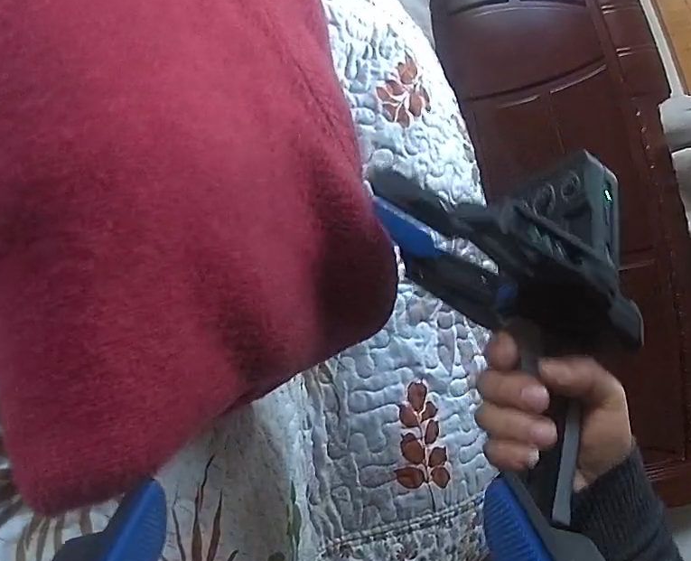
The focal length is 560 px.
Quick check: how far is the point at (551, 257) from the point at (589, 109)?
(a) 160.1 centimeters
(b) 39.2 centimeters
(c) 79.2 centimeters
c
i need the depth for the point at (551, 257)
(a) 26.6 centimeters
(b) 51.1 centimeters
a
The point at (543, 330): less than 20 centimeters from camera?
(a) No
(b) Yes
a
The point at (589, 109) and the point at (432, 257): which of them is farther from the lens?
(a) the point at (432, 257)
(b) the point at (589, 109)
b
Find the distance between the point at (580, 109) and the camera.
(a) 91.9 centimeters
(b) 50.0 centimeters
a
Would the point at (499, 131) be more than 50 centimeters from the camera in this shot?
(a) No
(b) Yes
b
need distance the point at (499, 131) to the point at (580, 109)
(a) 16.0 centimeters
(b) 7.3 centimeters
a
